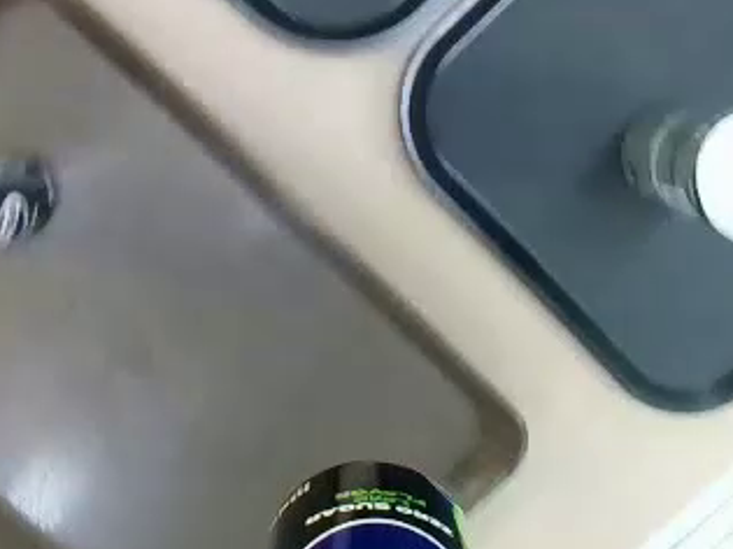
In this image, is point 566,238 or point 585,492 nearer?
point 566,238

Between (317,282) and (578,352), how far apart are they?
147 mm

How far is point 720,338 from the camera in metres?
0.45

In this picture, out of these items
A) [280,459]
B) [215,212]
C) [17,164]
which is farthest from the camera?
[280,459]

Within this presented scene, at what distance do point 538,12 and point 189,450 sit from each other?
301 mm

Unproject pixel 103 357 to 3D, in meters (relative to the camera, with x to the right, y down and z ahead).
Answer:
(-0.145, 0.043, 0.448)

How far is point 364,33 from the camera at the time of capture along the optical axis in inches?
16.19

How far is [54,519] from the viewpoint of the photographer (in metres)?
0.47

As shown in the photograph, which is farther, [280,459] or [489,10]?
[280,459]

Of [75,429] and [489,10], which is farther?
[75,429]

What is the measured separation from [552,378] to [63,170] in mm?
285

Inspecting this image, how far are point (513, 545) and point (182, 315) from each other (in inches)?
9.23

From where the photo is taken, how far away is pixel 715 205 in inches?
12.49

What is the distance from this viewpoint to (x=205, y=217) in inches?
16.98

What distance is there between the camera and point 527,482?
468 mm

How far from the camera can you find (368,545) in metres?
0.15

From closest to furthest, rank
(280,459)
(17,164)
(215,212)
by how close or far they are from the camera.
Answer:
(17,164), (215,212), (280,459)

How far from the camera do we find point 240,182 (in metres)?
0.43

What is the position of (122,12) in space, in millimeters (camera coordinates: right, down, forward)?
(-123, -137, 408)

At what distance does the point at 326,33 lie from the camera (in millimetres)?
411

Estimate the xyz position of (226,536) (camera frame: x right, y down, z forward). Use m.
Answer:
(-0.082, 0.153, 0.474)

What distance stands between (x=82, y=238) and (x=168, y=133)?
7.3 centimetres

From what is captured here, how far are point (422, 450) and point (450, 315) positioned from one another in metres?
0.08
